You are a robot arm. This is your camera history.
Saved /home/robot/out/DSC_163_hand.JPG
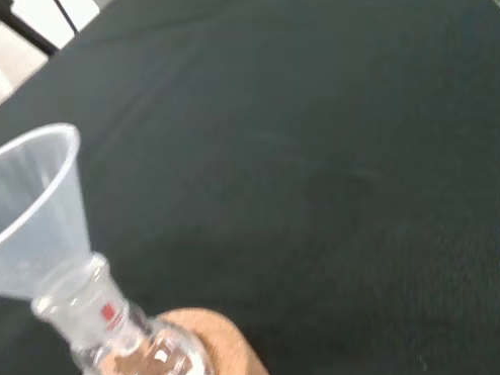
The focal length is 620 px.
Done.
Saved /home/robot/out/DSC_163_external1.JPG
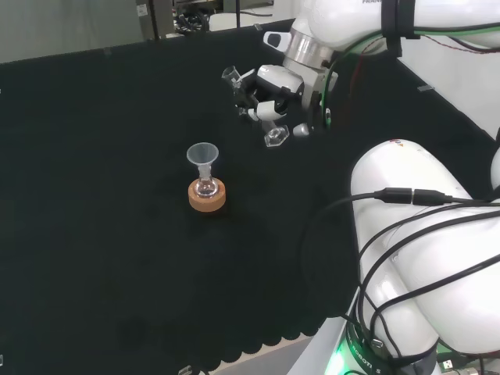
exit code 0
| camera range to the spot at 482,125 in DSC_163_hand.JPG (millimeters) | 329 |
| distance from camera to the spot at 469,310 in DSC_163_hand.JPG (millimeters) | 246 |
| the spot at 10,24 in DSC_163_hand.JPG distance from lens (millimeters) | 774 |
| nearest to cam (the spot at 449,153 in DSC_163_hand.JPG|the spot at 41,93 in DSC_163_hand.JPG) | spot at 449,153 in DSC_163_hand.JPG |
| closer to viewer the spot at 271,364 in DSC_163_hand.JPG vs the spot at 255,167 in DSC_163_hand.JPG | spot at 271,364 in DSC_163_hand.JPG |
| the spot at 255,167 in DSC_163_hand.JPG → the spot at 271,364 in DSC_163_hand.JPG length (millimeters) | 153 |
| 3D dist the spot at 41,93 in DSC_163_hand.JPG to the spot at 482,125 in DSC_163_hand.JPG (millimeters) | 492 |
